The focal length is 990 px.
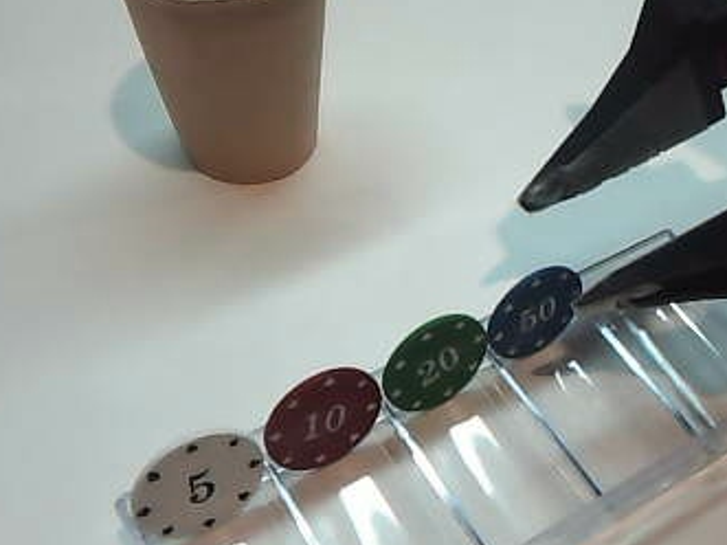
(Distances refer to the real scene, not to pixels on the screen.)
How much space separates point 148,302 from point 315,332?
59mm

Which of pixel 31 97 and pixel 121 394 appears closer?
pixel 121 394

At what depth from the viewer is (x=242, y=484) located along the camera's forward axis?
0.303m

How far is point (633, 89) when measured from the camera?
30.1 cm

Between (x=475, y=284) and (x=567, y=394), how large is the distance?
0.057 m

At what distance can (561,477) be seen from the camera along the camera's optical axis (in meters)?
0.316

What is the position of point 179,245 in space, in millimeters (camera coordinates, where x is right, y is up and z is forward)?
(-66, 10, 380)

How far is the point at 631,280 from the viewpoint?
29.0 cm

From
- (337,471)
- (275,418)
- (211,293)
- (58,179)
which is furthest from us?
(58,179)

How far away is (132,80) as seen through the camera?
436 mm

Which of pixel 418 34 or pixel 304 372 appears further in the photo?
pixel 418 34

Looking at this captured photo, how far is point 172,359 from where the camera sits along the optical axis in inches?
13.71

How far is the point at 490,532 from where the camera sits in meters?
0.305

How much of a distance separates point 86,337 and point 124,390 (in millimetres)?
26

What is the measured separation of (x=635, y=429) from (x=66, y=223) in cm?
21.9

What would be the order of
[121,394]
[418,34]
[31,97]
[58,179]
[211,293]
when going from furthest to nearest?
[418,34] > [31,97] > [58,179] > [211,293] > [121,394]

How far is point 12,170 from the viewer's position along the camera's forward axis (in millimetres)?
403

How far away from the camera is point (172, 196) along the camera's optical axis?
1.295 ft

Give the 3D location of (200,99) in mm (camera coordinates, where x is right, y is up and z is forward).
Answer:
(-56, 60, 362)

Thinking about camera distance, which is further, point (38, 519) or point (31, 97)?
point (31, 97)

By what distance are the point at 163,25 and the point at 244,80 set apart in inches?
1.25

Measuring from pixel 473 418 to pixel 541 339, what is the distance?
38 mm

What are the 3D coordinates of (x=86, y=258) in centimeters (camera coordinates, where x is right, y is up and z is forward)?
(-9.7, 0.5, 37.6)
